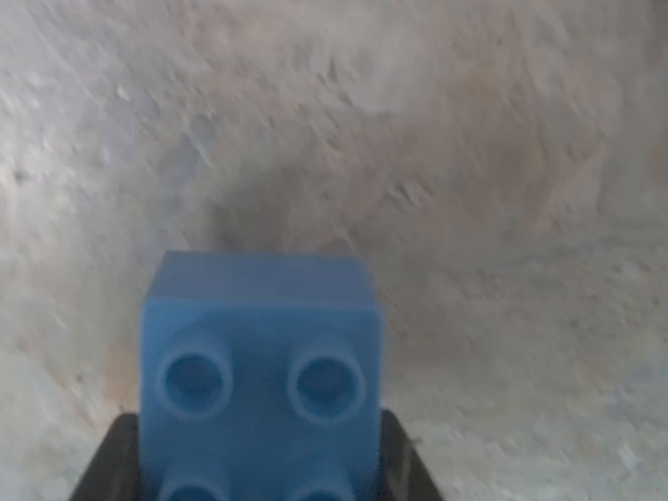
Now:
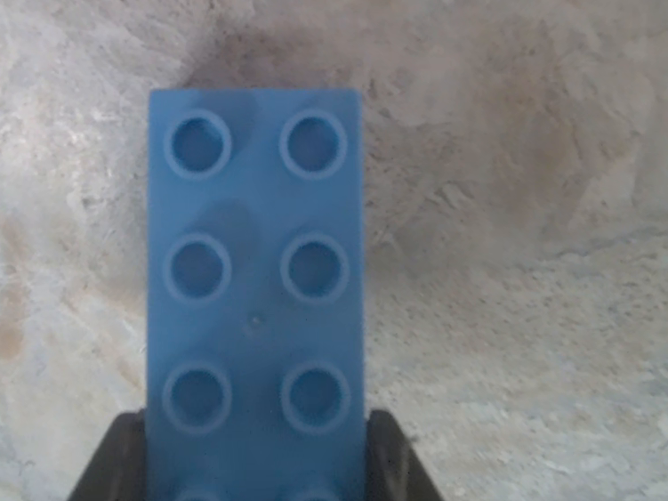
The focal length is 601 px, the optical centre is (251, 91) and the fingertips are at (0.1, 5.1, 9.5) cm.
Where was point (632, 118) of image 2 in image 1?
[599, 119]
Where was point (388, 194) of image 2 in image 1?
[345, 185]
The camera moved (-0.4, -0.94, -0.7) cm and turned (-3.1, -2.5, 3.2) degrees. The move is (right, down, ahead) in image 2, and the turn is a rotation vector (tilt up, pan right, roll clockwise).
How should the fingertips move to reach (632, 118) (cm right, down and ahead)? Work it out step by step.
Match in image 1: (599, 119)
Lens distortion: small
With the camera's turn undone = (599, 119) rotated by (3.1, 2.5, -3.2) degrees = (635, 66)
Disparity in y = 66 - 118 = -52 px
Pixels from centre = 66 - 91 = -25 px
Depth = (focal length * move down - pixels from centre * move ahead) / disparity = (601 * (-0.94) - (-25) * (-0.7)) / (-52) = (-564.94 - 17.5) / (-52) = -582.44 / (-52) = 11.2 cm
Right of the camera = (x - centre x) * depth / focal length = (632 - 251) * 11.2 / 601 = 7.1 cm
Down from the camera = (y - centre y) * depth / focal length = (118 - 91) * 11.2 / 601 = 0.5 cm
From the fingertips = (right, down, depth) - fingertips = (7.1, 0.5, 11.2) - (0.1, 5.1, 9.5) = (7.0, -4.6, 1.7) cm
Between the fingers? no
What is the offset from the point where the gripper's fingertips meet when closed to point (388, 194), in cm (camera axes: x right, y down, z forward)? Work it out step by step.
Match in image 1: (345, 185)
Lens distortion: small
With the camera's turn undone = (345, 185) rotated by (3.1, 2.5, -3.2) degrees = (376, 146)
Disparity in y = 146 - 194 = -48 px
Pixels from centre = 146 - 91 = 55 px
Depth = (focal length * move down - pixels from centre * move ahead) / disparity = (601 * (-0.94) - 55 * (-0.7)) / (-48) = (-564.94 - (-38.5)) / (-48) = -526.44 / (-48) = 11.0 cm
Right of the camera = (x - centre x) * depth / focal length = (388 - 251) * 11.0 / 601 = 2.5 cm
Down from the camera = (y - centre y) * depth / focal length = (194 - 91) * 11.0 / 601 = 1.9 cm
From the fingertips = (right, down, depth) - fingertips = (2.5, 1.9, 11.0) - (0.1, 5.1, 9.5) = (2.4, -3.2, 1.5) cm
Between the fingers? no
